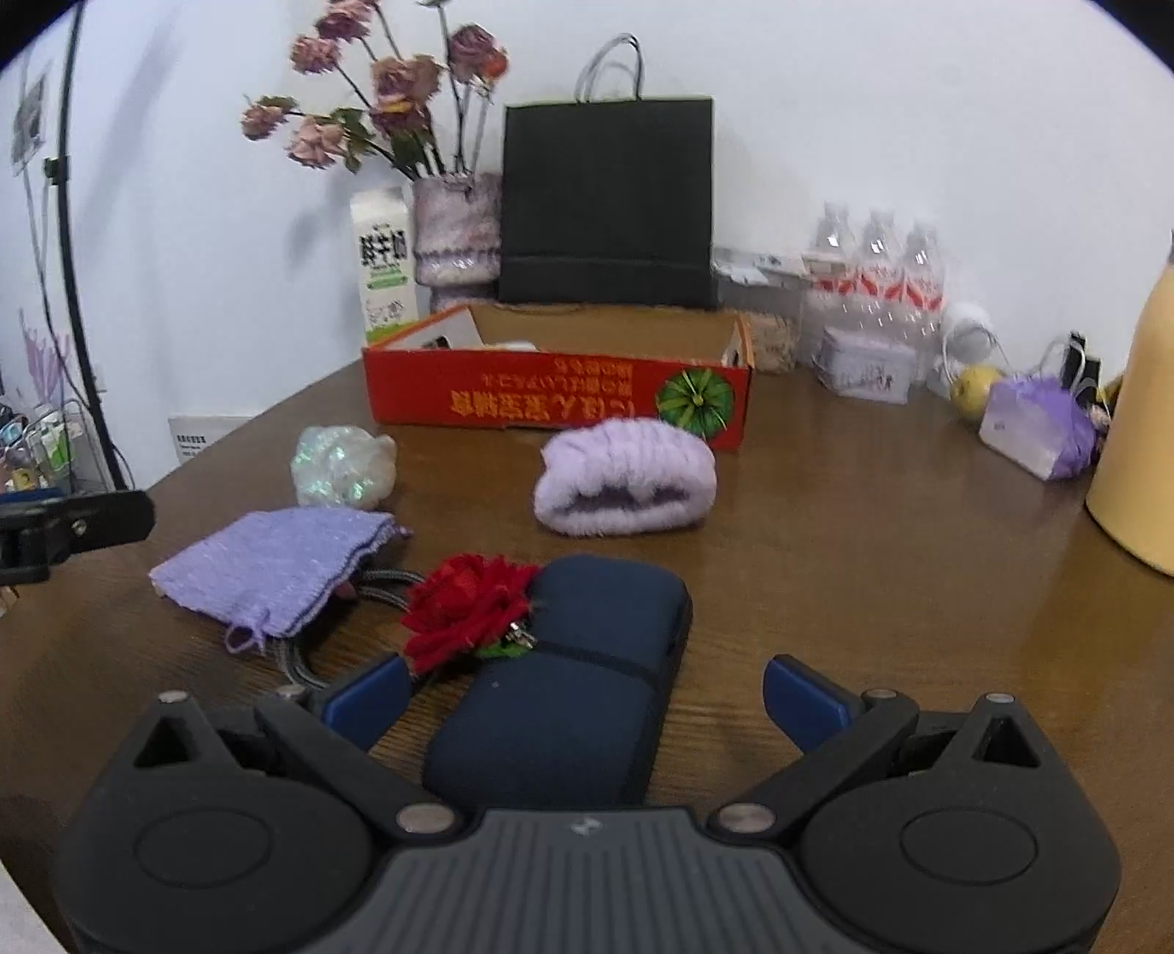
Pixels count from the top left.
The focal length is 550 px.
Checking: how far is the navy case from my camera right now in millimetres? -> 176
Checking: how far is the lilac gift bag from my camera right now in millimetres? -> 388
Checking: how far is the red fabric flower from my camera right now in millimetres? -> 193
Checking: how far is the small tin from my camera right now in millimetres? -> 533
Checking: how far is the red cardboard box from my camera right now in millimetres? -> 411
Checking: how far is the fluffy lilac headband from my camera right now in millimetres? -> 280
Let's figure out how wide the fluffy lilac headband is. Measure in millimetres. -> 66
